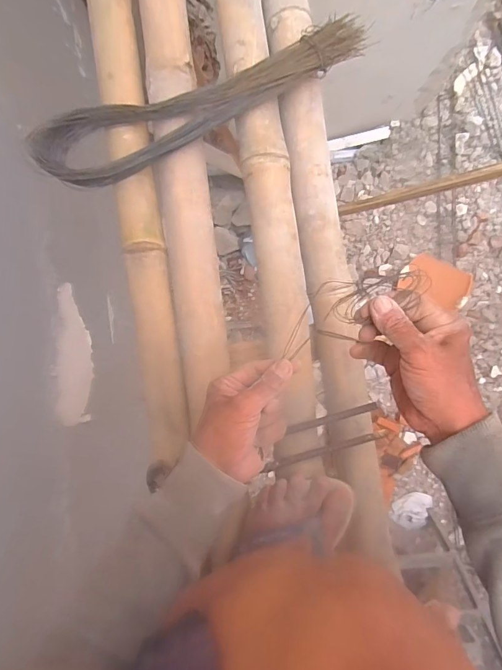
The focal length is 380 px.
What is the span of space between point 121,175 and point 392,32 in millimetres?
1695

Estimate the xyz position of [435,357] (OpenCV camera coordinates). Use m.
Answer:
(0.150, 0.018, 0.305)

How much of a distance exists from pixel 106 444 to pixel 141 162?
0.796 meters

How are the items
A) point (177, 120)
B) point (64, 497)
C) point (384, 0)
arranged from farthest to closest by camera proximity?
point (384, 0) > point (64, 497) > point (177, 120)

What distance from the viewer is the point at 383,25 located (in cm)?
155.6

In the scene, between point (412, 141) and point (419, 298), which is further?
point (412, 141)

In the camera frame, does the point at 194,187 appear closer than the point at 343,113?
Yes

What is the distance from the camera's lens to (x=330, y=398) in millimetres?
520

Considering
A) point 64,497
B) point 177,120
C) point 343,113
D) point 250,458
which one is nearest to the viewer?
point 250,458

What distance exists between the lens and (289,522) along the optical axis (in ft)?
1.467

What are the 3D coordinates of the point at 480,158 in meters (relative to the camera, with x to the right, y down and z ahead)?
(1.263, -0.965, 2.072)

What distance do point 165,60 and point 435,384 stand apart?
48.6 centimetres

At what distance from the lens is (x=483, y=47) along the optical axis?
203.3 cm

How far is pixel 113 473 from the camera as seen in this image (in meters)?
1.000

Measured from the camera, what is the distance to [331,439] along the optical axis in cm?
50.0

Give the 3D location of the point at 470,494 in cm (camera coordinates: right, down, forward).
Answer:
(17.7, 12.9, 30.0)

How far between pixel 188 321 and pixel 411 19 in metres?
1.746

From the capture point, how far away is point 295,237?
48.9 centimetres

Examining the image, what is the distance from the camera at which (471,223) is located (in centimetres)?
214.5

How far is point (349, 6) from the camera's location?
1.480 metres

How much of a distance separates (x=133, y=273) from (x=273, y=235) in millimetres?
183

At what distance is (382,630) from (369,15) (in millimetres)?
1995

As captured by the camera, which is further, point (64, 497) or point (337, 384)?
point (64, 497)
